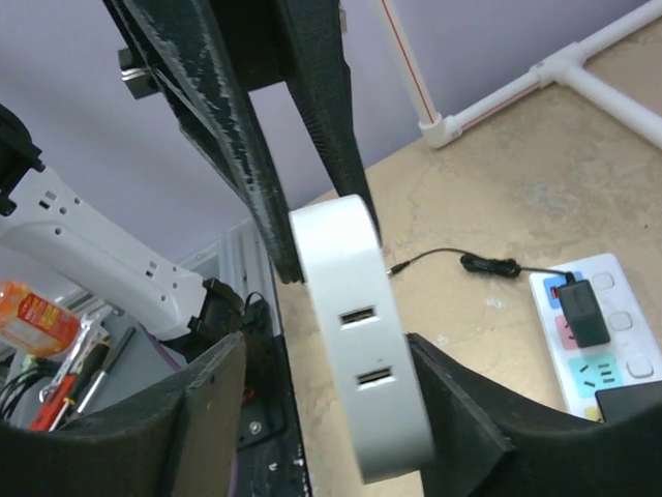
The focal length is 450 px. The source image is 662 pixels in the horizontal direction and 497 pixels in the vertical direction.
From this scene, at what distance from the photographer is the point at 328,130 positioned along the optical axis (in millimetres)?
112

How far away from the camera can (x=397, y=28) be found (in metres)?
0.536

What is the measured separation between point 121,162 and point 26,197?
0.355 m

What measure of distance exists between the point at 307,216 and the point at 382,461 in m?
0.052

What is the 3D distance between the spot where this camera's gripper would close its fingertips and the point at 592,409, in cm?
30.2

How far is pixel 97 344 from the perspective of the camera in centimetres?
72.6

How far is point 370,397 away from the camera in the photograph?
87mm

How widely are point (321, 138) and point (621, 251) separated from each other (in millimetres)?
439

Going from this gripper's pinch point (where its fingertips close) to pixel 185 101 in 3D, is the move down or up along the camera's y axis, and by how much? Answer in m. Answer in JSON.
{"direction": "up", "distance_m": 0.072}

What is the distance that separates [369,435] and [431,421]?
22mm

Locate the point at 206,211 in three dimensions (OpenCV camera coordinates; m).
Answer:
(-0.209, -0.061, 0.753)

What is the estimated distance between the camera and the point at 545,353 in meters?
0.417

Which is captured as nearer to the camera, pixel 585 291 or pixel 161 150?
pixel 585 291

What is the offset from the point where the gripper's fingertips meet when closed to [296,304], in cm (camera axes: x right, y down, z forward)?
(-4.5, 4.9, 46.3)

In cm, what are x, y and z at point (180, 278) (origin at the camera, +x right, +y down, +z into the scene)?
(-14.8, 2.9, 43.9)

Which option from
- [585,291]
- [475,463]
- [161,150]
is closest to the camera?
[475,463]

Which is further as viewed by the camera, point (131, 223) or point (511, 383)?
point (131, 223)

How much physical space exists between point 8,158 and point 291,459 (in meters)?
0.379

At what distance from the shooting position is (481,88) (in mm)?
688

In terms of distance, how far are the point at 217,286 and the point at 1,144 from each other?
0.723ft

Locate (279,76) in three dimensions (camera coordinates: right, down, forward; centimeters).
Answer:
(-1.8, -6.1, 15.9)

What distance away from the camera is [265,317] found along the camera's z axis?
607 millimetres

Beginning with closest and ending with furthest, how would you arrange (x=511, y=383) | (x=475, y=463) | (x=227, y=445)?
(x=475, y=463) → (x=227, y=445) → (x=511, y=383)

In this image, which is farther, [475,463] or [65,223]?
[65,223]

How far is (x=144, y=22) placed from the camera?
101 millimetres

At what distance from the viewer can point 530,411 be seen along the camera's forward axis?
7.2 centimetres

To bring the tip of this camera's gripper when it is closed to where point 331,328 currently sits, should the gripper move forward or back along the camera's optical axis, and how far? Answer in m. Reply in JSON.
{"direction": "back", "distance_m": 0.062}
